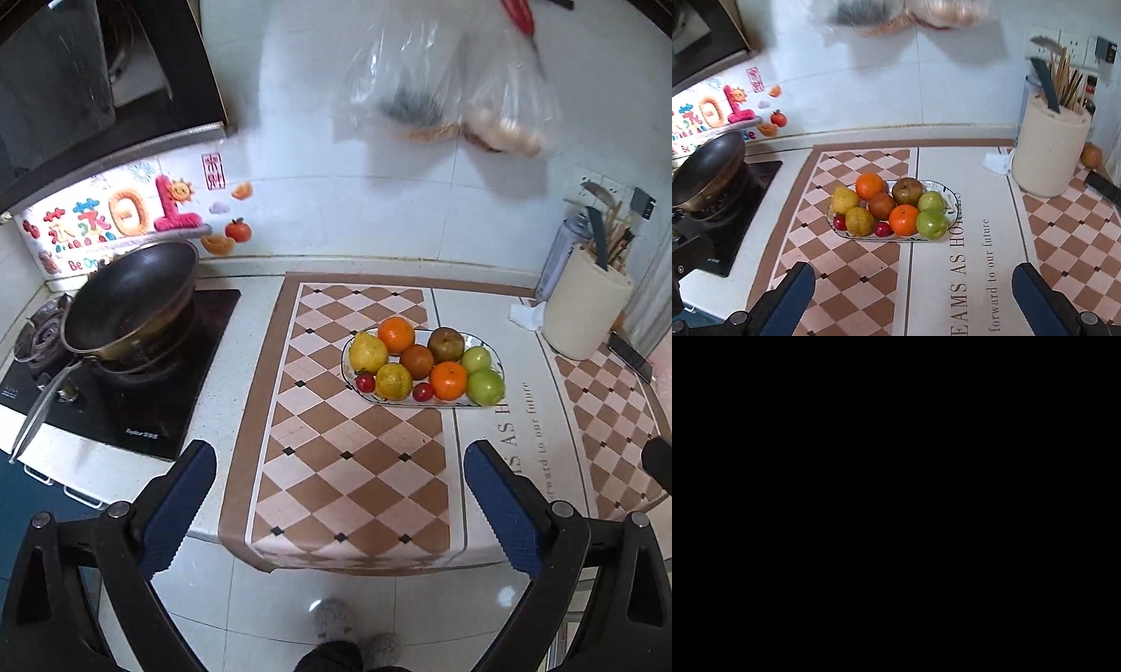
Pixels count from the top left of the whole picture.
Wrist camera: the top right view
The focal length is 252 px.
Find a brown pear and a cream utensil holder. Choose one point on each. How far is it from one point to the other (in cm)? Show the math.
Brown pear: pixel (907, 191), depth ≈ 50.4 cm
Cream utensil holder: pixel (1051, 150), depth ≈ 45.2 cm
Gap in the image plane ≈ 30.4 cm
Depth gap = 50.4 - 45.2 = 5.2 cm
Distance = √(gap in the image plane² + depth gap²) = √(30.4² + 5.2²) = 30.8 cm
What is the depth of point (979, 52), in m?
0.527
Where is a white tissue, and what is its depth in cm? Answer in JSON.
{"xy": [996, 164], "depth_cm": 61.7}
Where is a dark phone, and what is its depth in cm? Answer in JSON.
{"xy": [1109, 192], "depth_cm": 51.9}
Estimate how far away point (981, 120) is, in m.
0.677
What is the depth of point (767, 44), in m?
0.502
